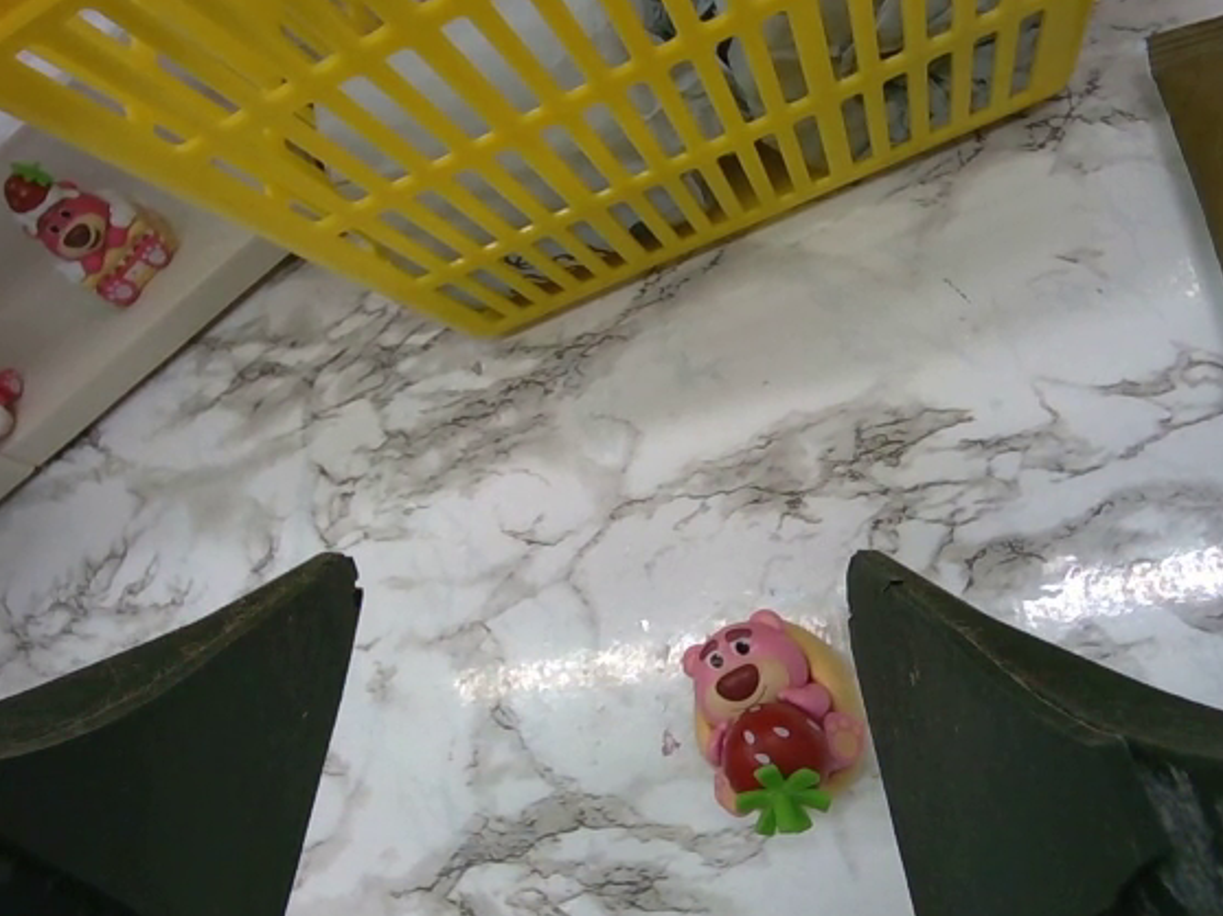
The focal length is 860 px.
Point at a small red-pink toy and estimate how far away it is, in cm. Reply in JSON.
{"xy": [112, 244], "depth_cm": 43.7}
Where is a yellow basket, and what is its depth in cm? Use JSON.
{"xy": [239, 69], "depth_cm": 21.2}
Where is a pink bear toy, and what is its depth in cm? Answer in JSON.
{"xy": [750, 667], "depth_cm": 26.0}
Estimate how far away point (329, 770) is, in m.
0.356
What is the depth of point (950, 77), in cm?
28.2
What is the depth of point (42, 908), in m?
0.071
